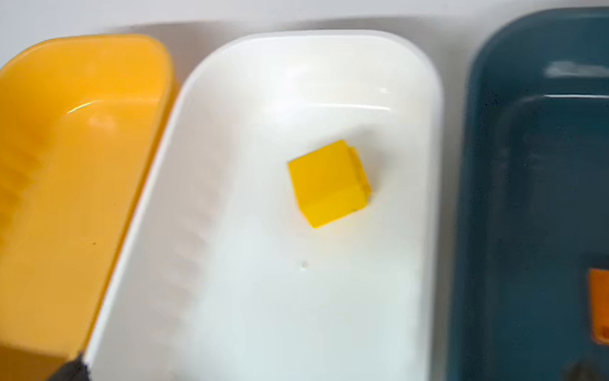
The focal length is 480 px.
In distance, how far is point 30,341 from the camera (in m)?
0.340

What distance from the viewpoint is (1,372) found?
33.8 cm

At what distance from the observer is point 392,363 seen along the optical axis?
26.8cm

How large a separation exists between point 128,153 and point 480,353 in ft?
0.912

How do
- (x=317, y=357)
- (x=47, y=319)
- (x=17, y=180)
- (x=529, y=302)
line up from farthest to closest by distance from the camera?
(x=17, y=180), (x=47, y=319), (x=317, y=357), (x=529, y=302)

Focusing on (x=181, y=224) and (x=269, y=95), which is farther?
(x=269, y=95)

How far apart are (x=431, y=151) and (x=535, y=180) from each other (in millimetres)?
84

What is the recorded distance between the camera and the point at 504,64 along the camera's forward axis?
0.265 meters

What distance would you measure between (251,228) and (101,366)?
11.1 cm

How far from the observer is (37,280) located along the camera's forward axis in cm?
35.7

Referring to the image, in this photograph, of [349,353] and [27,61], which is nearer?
[349,353]

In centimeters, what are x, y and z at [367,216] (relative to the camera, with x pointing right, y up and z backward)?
(4.0, -1.3, -30.1)

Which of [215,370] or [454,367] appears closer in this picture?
[454,367]

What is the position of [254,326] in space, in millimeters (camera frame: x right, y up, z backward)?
(-29, -72, -299)

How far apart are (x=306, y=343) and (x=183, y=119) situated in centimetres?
14.5

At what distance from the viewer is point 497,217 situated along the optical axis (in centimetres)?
27.7

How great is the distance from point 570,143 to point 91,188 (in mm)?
336

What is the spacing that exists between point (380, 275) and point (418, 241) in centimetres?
2.9

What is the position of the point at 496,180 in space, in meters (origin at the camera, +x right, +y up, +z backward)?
(0.116, 0.007, -0.283)

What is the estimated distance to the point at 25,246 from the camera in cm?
37.2

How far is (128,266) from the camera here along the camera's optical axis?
0.268m

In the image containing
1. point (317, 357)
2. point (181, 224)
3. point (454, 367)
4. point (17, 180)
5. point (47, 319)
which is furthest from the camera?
point (17, 180)

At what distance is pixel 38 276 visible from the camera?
35.8 centimetres
